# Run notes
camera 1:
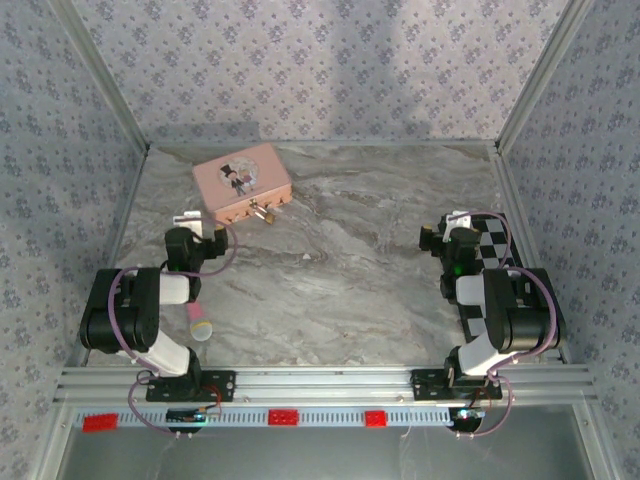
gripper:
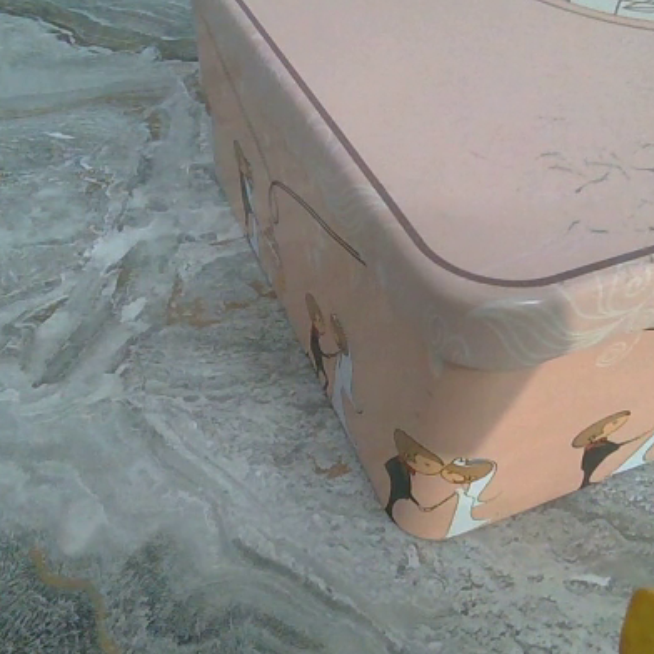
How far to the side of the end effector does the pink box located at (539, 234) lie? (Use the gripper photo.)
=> right by 3.8 cm
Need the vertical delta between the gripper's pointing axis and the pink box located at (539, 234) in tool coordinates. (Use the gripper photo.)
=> up by 4.9 cm
